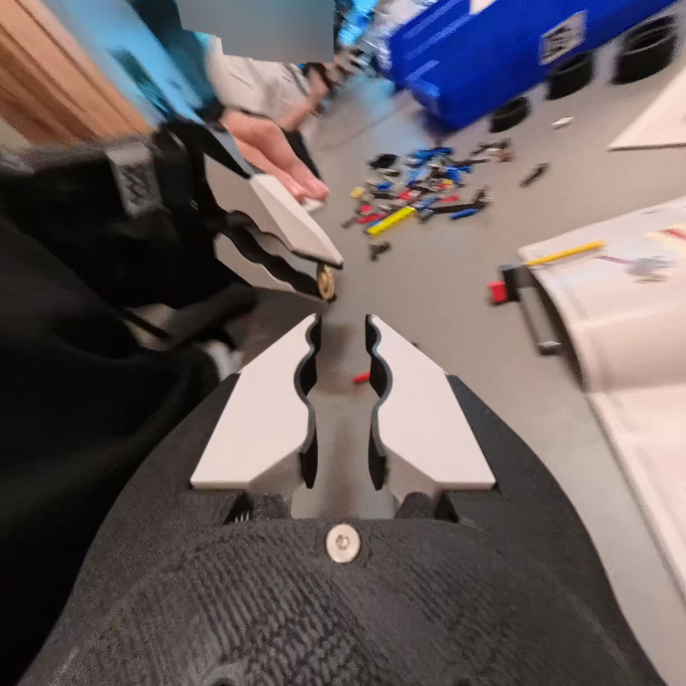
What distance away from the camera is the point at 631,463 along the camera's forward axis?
12.1 centimetres

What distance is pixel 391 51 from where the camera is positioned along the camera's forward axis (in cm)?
62.5

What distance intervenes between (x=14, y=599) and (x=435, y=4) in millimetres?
1004

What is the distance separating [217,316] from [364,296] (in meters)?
0.32

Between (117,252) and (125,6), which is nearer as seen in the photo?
(117,252)

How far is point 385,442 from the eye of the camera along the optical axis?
0.07 m

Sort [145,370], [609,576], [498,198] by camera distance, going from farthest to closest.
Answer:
[145,370] > [498,198] > [609,576]

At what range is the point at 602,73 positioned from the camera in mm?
310

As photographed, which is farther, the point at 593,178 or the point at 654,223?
the point at 593,178

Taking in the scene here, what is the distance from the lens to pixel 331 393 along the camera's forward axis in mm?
228

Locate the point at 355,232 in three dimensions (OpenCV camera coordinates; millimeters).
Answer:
(16, -143, 372)

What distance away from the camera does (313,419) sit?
0.257ft

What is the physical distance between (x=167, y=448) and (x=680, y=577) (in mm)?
171

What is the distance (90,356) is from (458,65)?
508 millimetres

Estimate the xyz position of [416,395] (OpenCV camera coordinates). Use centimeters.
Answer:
(2.2, 1.6, 8.5)

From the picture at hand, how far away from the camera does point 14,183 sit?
14.1cm

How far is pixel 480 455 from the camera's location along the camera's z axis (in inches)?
2.69

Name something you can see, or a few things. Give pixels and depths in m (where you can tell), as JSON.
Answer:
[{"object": "blue bin", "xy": [501, 55], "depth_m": 0.345}, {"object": "loose red pin", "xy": [362, 378]}, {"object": "gear", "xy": [326, 284], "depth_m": 0.158}, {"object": "yellow axle", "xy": [567, 253], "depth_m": 0.178}, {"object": "open booklet", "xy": [612, 297], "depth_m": 0.146}]
